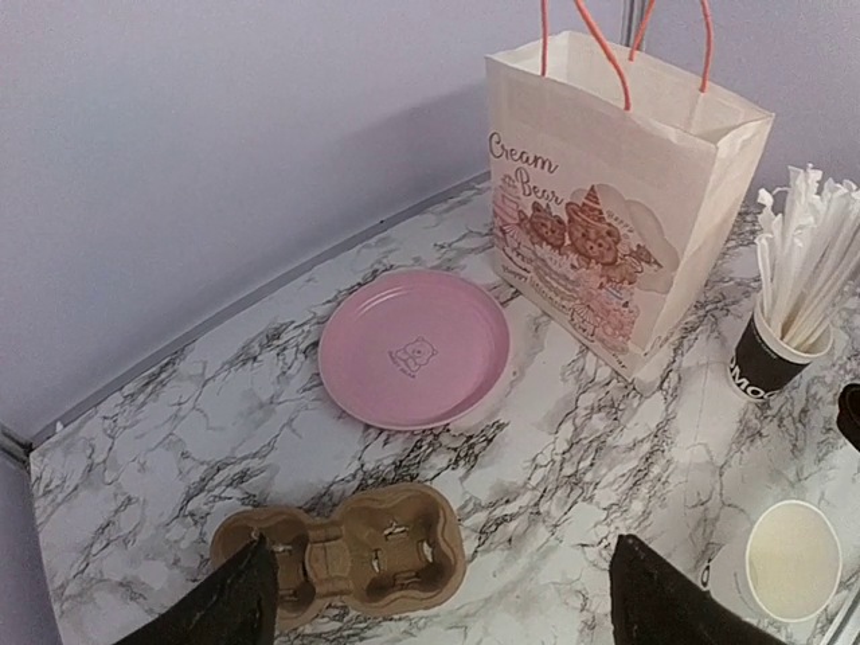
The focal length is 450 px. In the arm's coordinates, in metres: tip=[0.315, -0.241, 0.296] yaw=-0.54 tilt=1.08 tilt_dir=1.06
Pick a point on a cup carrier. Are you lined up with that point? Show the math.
Cup carrier: pixel (343, 543)
Going straight down, the gripper lands at: (467, 610)
Error right in the picture ≈ -0.095 m
Error up in the picture ≈ 0.051 m
Picture right, in the arm's axes = (cos(yaw), sin(yaw)) = (cos(-0.54), sin(-0.54)) = (0.858, -0.514)
Picture up, in the arm's axes = (-sin(yaw), cos(yaw)) = (0.514, 0.858)
Move = error right · picture right + error up · picture up = -0.095 · (0.858, -0.514) + 0.051 · (0.514, 0.858) = (-0.055, 0.093) m
New position = tip + move = (0.315, -0.241) + (-0.055, 0.093) = (0.260, -0.148) m
Length of the move = √((-0.055)² + 0.093²) = 0.108 m
Lined up (within 0.02 m)? 0.108 ≥ 0.02, so no
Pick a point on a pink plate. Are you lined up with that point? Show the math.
Pink plate: pixel (413, 346)
Going straight down, the gripper lands at: (467, 610)
Error right in the picture ≈ -0.048 m
Error up in the picture ≈ 0.266 m
Picture right, in the arm's axes = (cos(yaw), sin(yaw)) = (cos(-0.54), sin(-0.54)) = (0.858, -0.514)
Picture up, in the arm's axes = (-sin(yaw), cos(yaw)) = (0.514, 0.858)
Move = error right · picture right + error up · picture up = -0.048 · (0.858, -0.514) + 0.266 · (0.514, 0.858) = (0.096, 0.253) m
New position = tip + move = (0.315, -0.241) + (0.096, 0.253) = (0.411, 0.012) m
Length of the move = √(0.096² + 0.253²) = 0.271 m
Lined up (within 0.02 m)? 0.271 ≥ 0.02, so no
